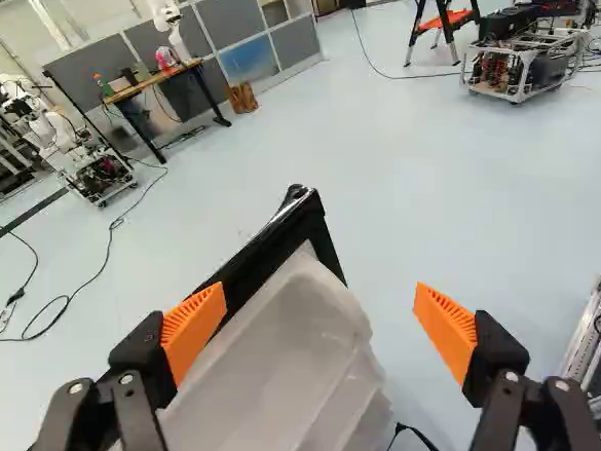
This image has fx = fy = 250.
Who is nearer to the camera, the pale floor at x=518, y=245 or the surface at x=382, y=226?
The pale floor at x=518, y=245.

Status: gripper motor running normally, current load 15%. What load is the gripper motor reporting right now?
The gripper motor is reporting a load of 15%.

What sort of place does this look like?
A robotics lab or workshop

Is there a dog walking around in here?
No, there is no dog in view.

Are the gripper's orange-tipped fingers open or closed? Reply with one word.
Open

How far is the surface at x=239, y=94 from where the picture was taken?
3.16 m.

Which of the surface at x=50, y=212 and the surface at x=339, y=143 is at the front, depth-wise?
The surface at x=339, y=143.

